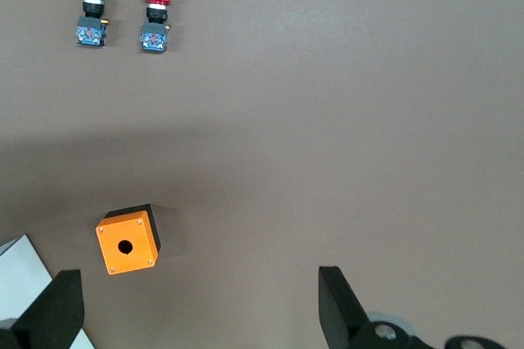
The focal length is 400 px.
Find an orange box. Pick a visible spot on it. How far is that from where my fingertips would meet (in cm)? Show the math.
Where the fingertips would meet: at (201, 274), depth ≈ 16.4 cm
Orange box: at (127, 233), depth ≈ 58.9 cm
Forward = object depth - fingertip depth = 58.9 - 16.4 = 42.5 cm
Right of the fingertips ≈ -13.7 cm
Down from the fingertips ≈ 9.4 cm
Straight-line distance = √(forward² + right² + down²) = √(42.5² + (-13.7)² + 9.4²) = 45.6 cm
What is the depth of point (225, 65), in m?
0.612
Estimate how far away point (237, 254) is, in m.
0.662
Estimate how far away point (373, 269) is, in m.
0.667
